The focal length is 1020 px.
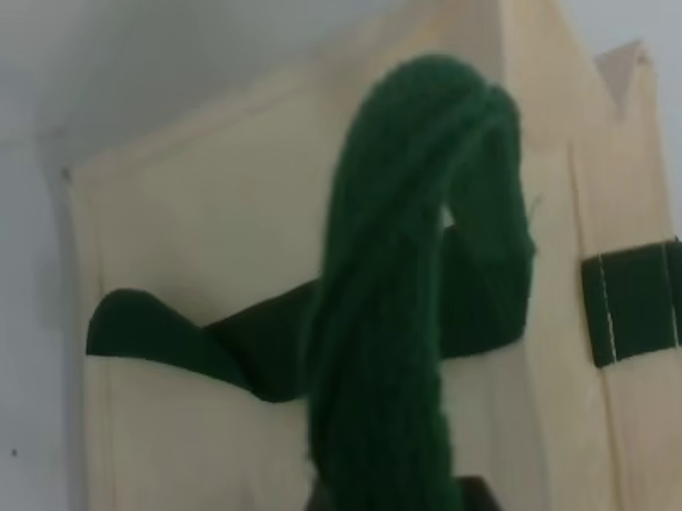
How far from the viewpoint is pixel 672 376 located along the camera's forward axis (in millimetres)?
424

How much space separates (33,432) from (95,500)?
0.133 ft

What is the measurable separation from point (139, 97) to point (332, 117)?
0.310 feet

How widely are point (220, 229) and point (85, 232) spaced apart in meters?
0.064

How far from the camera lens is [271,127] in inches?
17.65

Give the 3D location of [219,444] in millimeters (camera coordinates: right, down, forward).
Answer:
(-51, 80, 431)

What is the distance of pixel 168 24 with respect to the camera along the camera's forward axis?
0.480 m

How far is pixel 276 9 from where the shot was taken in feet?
1.572

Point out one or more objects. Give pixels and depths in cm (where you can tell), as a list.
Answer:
- green handle (403, 330)
- bag (212, 229): 44.6 cm

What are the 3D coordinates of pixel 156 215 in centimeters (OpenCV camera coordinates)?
(-8.1, -1.7, 45.6)

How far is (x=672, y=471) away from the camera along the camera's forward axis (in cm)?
41.6

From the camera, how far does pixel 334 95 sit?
44.3 centimetres

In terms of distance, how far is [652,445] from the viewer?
41.5 cm

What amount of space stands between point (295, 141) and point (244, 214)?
0.125ft

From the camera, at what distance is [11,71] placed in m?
0.477
